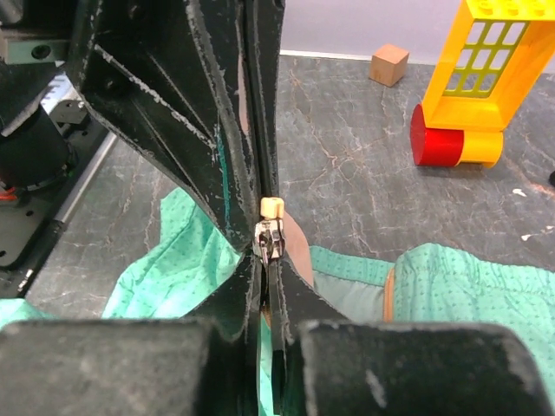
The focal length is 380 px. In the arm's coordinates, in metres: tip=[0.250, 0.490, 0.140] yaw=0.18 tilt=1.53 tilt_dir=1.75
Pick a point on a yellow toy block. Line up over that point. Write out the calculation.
Yellow toy block: pixel (503, 78)
Spot straight below the gripper: (266, 251)
Offset right in the image ≈ 0.183 m
Offset up in the image ≈ 0.178 m
Image right, in the arm's axes = (cos(yaw), sin(yaw)) = (cos(0.18), sin(0.18)) = (0.984, 0.179)
Image up, in the arm's axes = (-sin(yaw), cos(yaw)) = (-0.179, 0.984)
Move = offset right × image right + offset up × image up = 0.183 × (0.984, 0.179) + 0.178 × (-0.179, 0.984) = (0.148, 0.208) m
New position = tip + move = (0.250, 0.490) + (0.148, 0.208) = (0.398, 0.698) m
Distance to move = √(0.148² + 0.208²) = 0.255 m
Lined up already (within 0.02 m)? 0.255 ≥ 0.02, so no
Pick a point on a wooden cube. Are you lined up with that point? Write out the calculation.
Wooden cube: pixel (388, 64)
Spot straight below the gripper: (266, 251)
Offset right in the image ≈ 0.128 m
Offset up in the image ≈ 0.286 m
Image right, in the arm's axes = (cos(yaw), sin(yaw)) = (cos(0.18), sin(0.18)) = (0.984, 0.179)
Image up, in the arm's axes = (-sin(yaw), cos(yaw)) = (-0.179, 0.984)
Move = offset right × image right + offset up × image up = 0.128 × (0.984, 0.179) + 0.286 × (-0.179, 0.984) = (0.075, 0.304) m
New position = tip + move = (0.250, 0.490) + (0.075, 0.304) = (0.325, 0.794) m
Distance to move = √(0.075² + 0.304²) = 0.313 m
Lined up (within 0.02 m)? 0.313 ≥ 0.02, so no
